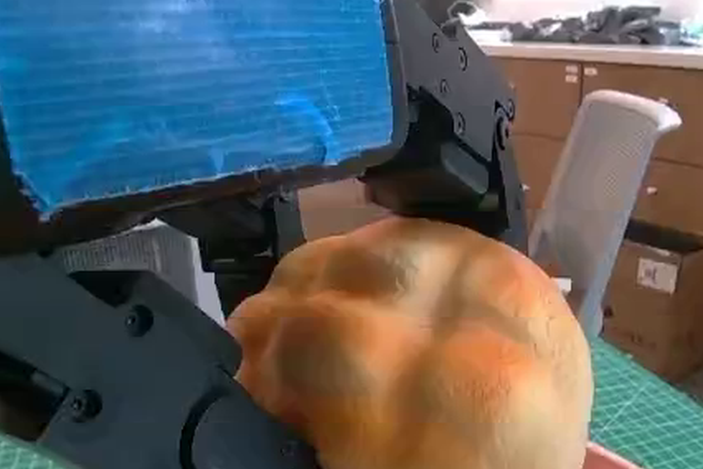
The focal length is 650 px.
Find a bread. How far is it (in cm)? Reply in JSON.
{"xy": [416, 347], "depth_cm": 11.9}
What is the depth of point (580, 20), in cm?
247.5
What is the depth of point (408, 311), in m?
0.124
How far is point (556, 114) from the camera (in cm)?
224.9
